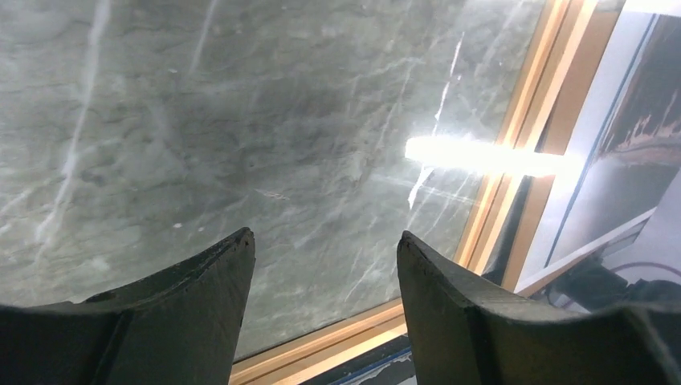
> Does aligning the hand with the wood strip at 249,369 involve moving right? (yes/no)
No.
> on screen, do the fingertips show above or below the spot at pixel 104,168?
Below.
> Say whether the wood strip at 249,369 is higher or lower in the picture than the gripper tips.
Lower.
